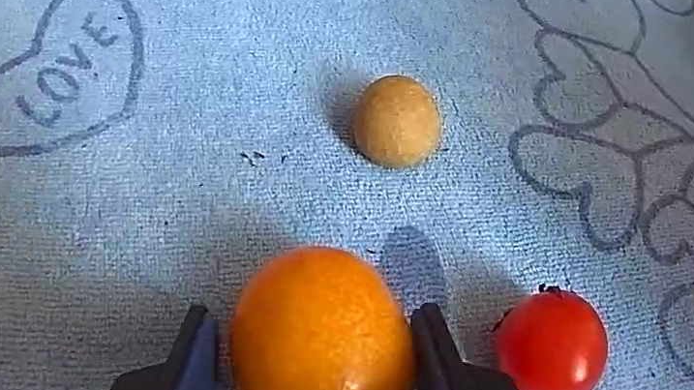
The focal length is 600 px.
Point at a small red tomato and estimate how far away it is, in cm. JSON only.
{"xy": [553, 344], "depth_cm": 12.2}
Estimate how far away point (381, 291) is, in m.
0.116
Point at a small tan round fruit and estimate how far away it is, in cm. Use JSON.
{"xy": [397, 126], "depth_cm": 16.3}
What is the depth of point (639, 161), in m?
0.190
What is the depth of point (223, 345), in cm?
13.2
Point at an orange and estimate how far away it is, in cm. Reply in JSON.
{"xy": [321, 357], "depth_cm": 10.2}
